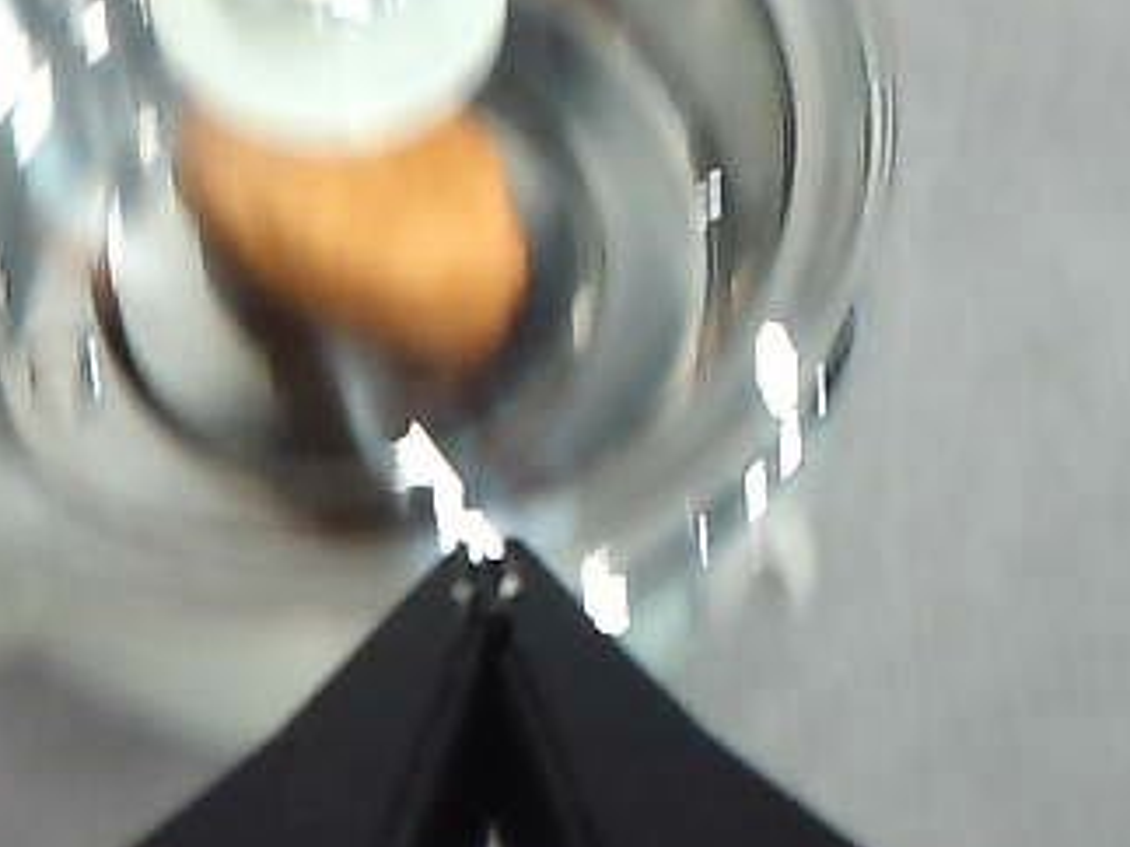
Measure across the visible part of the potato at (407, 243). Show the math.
Actual size ≈ 7.7 cm
Endpoints: (210, 241), (525, 245)
Size in pixels = √((525 - 210)² + (245 - 241)²) = 315 px
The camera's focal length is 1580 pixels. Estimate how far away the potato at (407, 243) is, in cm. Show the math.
Depth = focal length · actual size / size in pixels = 1580 · 7.7 / 315 = 38.6 cm
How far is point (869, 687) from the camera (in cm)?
43.1
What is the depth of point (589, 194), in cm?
44.2
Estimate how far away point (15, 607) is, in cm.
30.7
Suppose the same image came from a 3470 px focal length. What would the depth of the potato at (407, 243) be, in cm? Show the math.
Depth = focal length · actual size / size in pixels = 3470 · 7.7 / 315 = 84.8 cm
